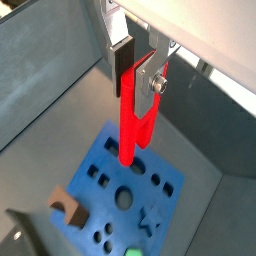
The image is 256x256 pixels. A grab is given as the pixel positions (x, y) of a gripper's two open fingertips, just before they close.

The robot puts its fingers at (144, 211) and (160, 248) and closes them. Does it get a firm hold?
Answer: No

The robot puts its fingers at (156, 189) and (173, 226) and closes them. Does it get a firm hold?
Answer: No

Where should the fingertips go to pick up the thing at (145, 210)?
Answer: [[142, 199], [157, 239]]

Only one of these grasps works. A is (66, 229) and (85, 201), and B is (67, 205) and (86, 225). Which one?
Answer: A

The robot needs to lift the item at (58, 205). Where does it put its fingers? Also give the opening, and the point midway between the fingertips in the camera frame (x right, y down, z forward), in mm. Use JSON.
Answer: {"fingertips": [[62, 217], [77, 191]], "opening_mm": 42, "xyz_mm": [-101, 105, 286]}

